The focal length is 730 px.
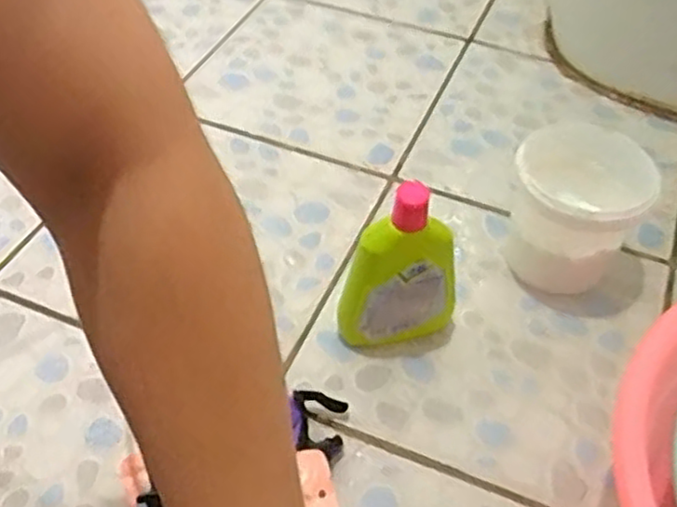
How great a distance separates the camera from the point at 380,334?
2.058 feet

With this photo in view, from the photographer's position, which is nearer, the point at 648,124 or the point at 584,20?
the point at 648,124

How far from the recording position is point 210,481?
0.307 meters

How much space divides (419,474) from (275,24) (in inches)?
26.31

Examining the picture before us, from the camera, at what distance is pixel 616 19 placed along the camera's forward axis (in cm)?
124.8

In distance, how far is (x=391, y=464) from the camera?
576 millimetres

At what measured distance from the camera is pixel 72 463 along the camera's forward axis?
0.574m

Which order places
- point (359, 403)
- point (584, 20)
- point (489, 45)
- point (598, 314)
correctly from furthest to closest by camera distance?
point (584, 20)
point (489, 45)
point (598, 314)
point (359, 403)

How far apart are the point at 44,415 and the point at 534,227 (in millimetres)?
442

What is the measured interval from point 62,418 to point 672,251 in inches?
23.46

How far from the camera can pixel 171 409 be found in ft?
0.995

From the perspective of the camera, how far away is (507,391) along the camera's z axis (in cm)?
62.1

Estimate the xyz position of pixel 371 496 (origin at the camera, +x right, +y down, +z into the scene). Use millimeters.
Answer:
(25, 186, 557)

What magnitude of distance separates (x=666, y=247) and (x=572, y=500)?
303mm

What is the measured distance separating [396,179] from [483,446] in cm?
31.9

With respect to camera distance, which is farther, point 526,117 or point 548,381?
point 526,117

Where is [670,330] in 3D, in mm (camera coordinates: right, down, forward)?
(242, 56, 529)

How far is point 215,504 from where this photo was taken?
0.311m

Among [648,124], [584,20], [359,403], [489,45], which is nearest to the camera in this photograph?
[359,403]

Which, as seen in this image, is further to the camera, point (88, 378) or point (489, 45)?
point (489, 45)

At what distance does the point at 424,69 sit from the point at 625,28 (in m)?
0.516

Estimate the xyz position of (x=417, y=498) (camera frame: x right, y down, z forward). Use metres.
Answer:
(0.061, 0.187, 0.556)

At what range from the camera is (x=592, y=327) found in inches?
26.08
